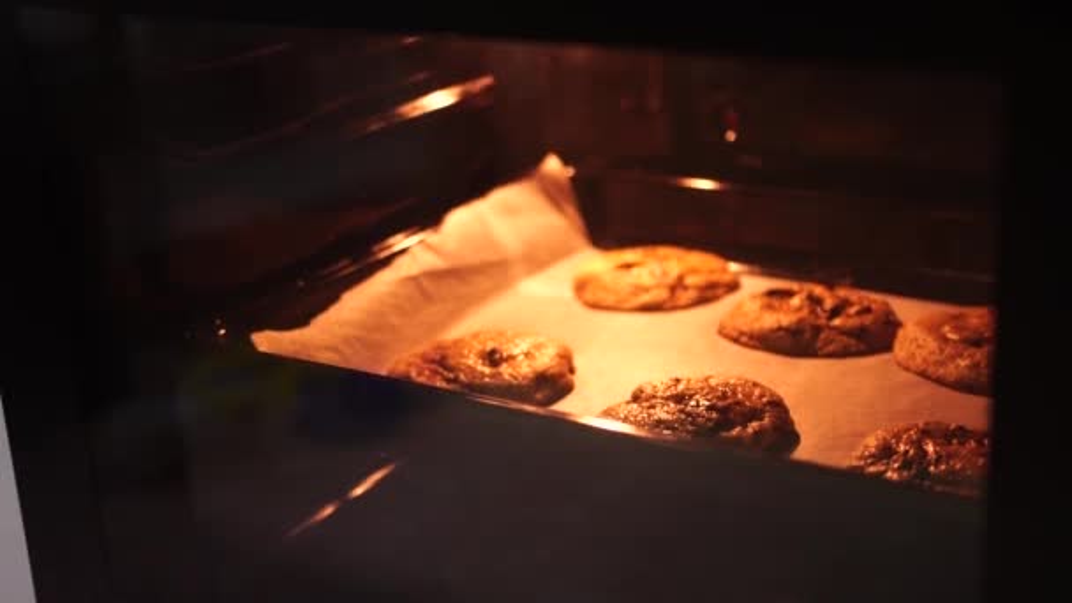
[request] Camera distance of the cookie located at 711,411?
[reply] approximately 0.807m
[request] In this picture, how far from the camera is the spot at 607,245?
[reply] approximately 0.989m
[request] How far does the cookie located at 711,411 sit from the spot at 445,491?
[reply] approximately 0.151m
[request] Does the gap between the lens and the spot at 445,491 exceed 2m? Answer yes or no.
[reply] no
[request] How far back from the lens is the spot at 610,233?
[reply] approximately 0.990m
